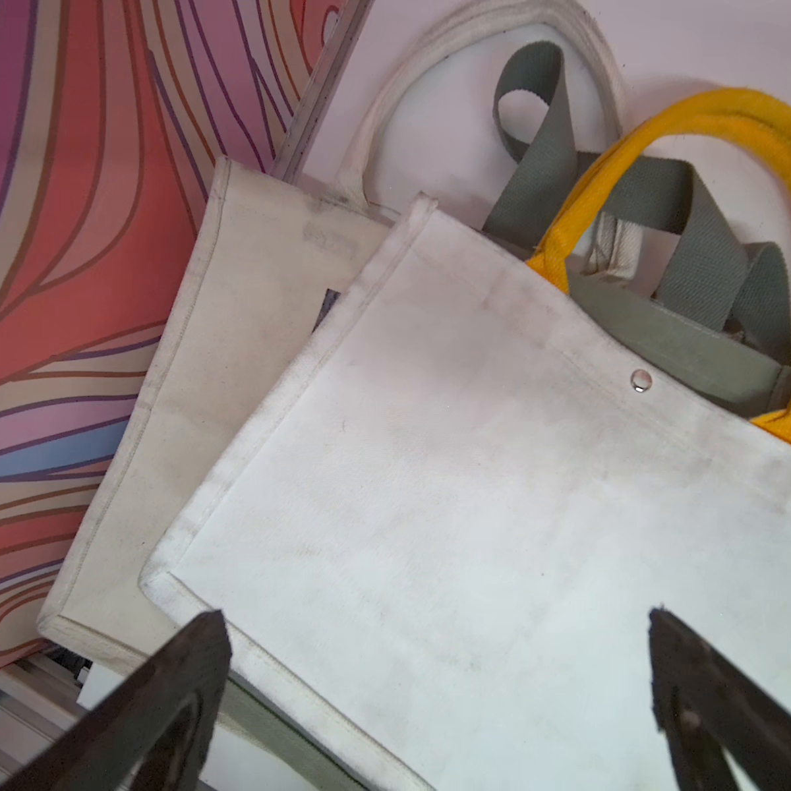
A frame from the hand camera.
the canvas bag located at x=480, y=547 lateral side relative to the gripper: right
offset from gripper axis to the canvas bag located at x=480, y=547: right by 0.024 m, down by 0.077 m
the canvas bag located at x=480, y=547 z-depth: 0.219 m
